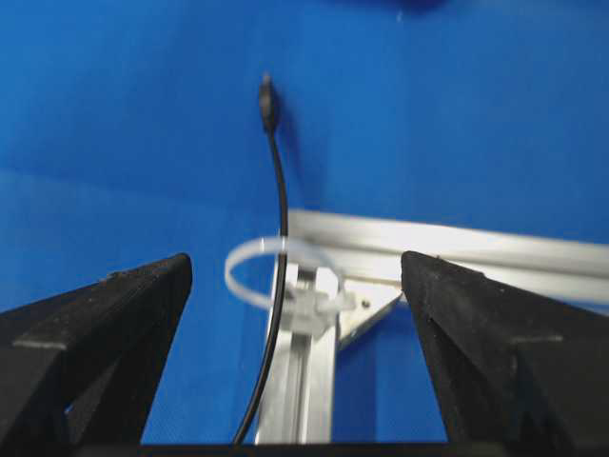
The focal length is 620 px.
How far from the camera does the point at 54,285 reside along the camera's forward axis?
0.915 ft

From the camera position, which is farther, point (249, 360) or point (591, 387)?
point (249, 360)

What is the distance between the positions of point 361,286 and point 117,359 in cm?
16.1

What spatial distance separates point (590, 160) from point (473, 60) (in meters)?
0.090

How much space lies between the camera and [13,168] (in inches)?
12.17

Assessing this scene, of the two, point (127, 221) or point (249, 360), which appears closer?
point (249, 360)

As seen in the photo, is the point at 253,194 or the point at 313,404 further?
the point at 253,194

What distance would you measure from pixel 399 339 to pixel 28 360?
204 mm

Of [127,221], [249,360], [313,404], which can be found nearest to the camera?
[313,404]

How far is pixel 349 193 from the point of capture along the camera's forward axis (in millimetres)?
311

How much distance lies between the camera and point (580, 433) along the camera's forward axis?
0.078 m

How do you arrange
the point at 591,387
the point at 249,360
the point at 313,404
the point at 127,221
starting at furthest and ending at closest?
the point at 127,221 → the point at 249,360 → the point at 313,404 → the point at 591,387

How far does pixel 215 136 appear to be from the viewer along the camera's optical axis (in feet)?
1.072

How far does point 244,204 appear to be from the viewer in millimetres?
306

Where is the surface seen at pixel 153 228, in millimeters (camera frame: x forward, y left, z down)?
(296, 70, -4)

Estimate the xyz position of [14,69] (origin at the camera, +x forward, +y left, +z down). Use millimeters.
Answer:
(343, 158, -93)

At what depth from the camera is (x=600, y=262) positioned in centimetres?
26.7

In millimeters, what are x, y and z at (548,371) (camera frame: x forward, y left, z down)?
(83, -33, 18)

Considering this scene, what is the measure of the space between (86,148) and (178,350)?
122mm

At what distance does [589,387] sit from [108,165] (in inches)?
10.85

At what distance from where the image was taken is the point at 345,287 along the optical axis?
0.258 metres

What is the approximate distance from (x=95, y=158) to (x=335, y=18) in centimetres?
17.1

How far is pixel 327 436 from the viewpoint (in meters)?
0.228
